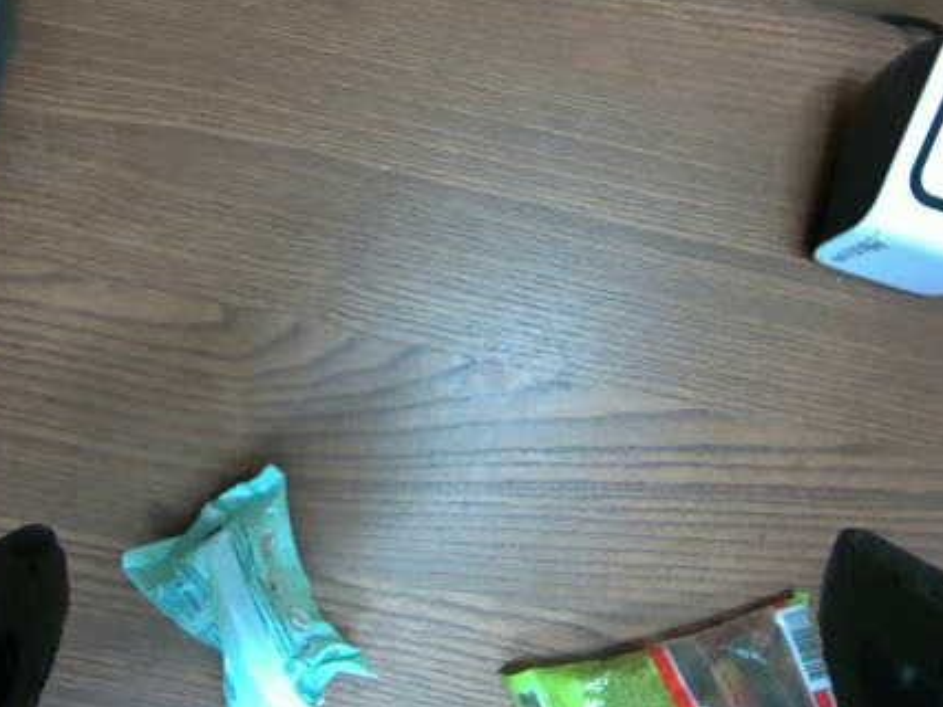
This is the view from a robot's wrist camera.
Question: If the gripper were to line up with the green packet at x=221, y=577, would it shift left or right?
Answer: left

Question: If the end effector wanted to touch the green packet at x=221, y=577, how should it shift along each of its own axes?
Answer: 92mm left, 168mm down and 160mm forward

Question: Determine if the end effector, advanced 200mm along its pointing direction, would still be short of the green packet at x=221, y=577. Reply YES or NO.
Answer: NO

